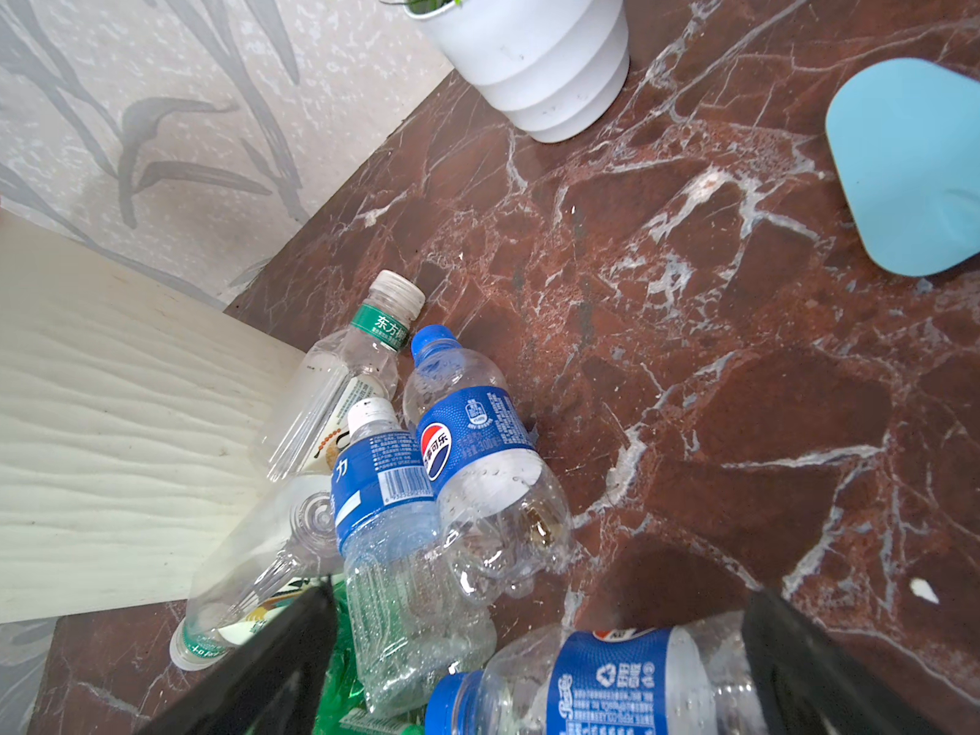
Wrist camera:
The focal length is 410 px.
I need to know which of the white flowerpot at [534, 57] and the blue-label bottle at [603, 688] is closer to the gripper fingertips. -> blue-label bottle
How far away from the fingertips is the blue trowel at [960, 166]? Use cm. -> 23
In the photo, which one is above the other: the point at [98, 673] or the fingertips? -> the fingertips
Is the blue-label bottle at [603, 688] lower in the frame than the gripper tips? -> yes
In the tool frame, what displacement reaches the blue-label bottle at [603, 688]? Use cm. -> right: 2; down: 6; forward: 1
